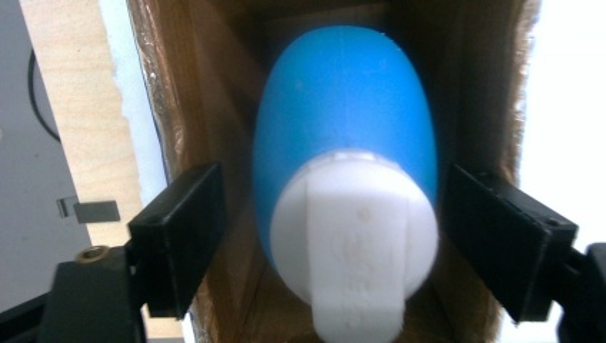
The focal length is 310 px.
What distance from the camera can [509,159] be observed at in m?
0.07

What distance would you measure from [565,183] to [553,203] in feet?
0.06

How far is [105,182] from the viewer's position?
297 millimetres

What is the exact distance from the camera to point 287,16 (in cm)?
22.8

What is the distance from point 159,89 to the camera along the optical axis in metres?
0.09

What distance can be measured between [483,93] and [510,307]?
6.0 cm

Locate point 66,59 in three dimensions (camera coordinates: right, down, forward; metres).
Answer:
(-0.207, -0.098, 0.269)

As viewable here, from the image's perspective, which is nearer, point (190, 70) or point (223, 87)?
point (190, 70)

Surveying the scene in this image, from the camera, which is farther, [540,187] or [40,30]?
[40,30]

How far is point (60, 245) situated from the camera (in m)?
1.07

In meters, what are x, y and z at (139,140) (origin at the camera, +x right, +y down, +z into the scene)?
(-0.141, -0.027, 0.266)

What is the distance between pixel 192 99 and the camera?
0.327 feet

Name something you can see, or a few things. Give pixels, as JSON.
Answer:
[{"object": "white cap", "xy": [356, 229]}, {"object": "blue bottle", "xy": [343, 129]}]

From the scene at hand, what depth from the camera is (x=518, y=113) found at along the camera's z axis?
8.1 cm

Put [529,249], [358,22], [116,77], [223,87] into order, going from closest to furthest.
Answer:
[529,249] → [223,87] → [358,22] → [116,77]

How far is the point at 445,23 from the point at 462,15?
0.02m

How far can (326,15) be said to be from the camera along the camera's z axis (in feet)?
0.75

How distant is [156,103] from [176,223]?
0.123 ft
